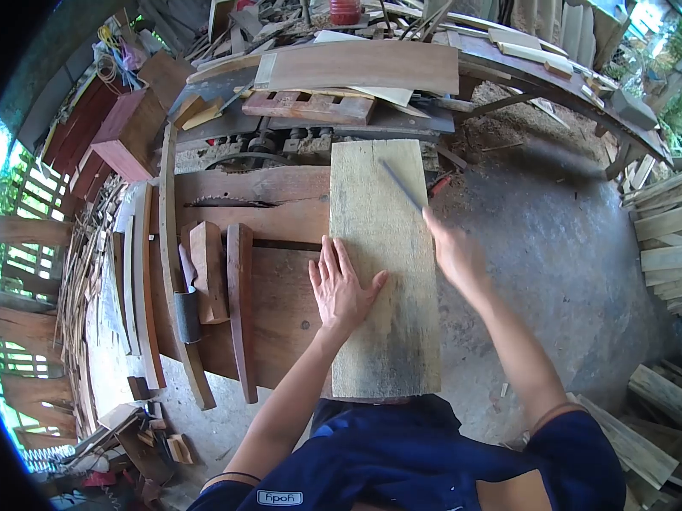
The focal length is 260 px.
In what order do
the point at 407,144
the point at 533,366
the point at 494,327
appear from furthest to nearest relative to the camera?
the point at 407,144
the point at 494,327
the point at 533,366

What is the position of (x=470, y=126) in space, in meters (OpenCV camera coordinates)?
(0.803, -0.838, 1.377)

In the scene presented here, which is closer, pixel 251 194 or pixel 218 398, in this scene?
pixel 251 194

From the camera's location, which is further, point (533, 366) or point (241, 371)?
point (241, 371)

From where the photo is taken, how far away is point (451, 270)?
38.5 centimetres

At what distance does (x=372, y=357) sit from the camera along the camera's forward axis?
0.426 metres

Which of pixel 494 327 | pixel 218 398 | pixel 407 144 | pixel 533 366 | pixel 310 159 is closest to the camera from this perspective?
pixel 533 366

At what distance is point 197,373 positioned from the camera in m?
0.450

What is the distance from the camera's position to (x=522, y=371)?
0.875 feet

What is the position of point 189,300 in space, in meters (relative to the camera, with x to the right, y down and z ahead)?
(-0.291, 0.084, 0.435)

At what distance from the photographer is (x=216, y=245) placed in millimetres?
510

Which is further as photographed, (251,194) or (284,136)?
(284,136)

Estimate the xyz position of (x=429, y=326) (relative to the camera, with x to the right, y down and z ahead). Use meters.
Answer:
(0.151, 0.123, 0.425)

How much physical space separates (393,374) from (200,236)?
459mm

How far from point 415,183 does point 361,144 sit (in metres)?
0.148

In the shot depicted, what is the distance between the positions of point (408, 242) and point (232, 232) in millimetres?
337

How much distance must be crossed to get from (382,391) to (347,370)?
0.073 metres

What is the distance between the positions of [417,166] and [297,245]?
29.7 cm

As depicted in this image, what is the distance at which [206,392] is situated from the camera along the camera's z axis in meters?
0.443

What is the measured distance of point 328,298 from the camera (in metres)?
0.435

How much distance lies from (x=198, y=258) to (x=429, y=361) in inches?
18.94

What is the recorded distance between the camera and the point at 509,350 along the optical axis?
0.296 metres

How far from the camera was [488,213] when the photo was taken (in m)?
1.302
